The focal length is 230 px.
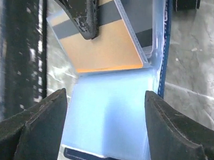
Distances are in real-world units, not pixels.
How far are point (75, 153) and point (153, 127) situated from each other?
0.102 m

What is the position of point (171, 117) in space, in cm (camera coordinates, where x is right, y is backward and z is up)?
(2.7, -9.7, -1.5)

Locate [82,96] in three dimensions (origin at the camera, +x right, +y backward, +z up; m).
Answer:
(-0.021, -0.201, -0.014)

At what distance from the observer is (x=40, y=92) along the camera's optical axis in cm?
27.5

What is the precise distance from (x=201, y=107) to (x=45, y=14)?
199 millimetres

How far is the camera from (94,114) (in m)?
0.186

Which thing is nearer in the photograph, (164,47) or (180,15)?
(164,47)

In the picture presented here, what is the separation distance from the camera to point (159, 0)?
0.537ft

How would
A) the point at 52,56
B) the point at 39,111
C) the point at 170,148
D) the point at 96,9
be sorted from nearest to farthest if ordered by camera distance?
the point at 170,148
the point at 39,111
the point at 96,9
the point at 52,56

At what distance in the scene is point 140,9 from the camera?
17.3 cm

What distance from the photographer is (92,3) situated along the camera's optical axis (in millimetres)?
144

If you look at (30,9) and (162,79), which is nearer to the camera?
(162,79)

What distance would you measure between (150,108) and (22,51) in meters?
0.212

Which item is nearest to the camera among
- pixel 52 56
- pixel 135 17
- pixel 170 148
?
pixel 170 148

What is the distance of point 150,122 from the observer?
0.125 meters

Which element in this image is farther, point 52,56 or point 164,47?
point 52,56

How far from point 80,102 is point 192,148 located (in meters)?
0.148

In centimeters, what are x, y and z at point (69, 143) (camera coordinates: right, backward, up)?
(-3.1, -19.7, -5.3)

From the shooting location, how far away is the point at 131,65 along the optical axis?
15.9 centimetres

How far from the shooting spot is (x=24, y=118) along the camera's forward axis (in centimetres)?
9.8

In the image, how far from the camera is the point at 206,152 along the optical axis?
0.051 metres

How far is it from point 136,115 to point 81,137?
0.182ft

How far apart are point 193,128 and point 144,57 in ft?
0.250
